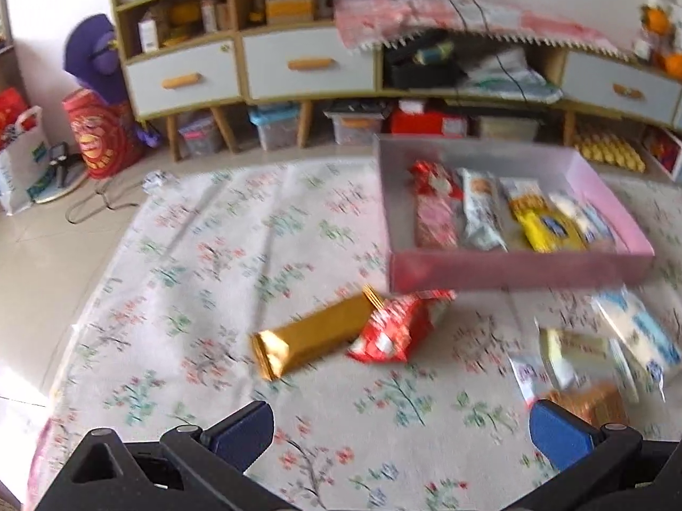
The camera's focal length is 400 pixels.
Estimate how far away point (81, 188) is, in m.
1.065
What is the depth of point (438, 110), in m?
1.079
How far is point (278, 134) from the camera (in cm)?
112.1
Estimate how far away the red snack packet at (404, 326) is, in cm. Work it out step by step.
Real size ≈ 3.8 cm
Endpoints: (378, 309), (423, 339)
Size in the image = √((423 - 378)² + (339 - 309)²) = 54 px
Distance from the camera = focal length × real size / size in the image = 400 × 3.8 / 54 = 28.1 cm
